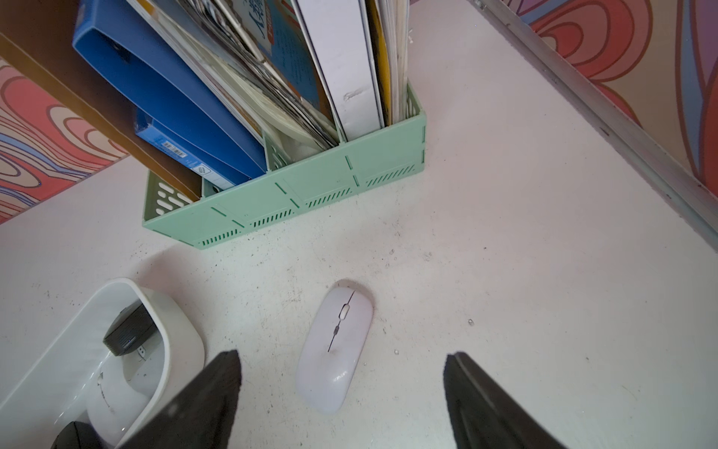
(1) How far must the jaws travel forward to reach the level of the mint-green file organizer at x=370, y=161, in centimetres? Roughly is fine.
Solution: 21 cm
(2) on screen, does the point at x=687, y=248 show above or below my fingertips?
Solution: Above
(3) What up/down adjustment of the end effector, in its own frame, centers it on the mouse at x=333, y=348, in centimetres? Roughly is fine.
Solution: 13 cm down
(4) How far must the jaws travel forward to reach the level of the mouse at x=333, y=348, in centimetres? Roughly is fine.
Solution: 11 cm
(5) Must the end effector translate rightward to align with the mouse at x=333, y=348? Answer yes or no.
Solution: No
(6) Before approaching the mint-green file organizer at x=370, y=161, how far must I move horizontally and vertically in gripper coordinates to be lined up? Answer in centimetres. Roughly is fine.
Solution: 2 cm to the right and 2 cm up
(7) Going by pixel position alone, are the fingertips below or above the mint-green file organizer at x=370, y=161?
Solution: Below
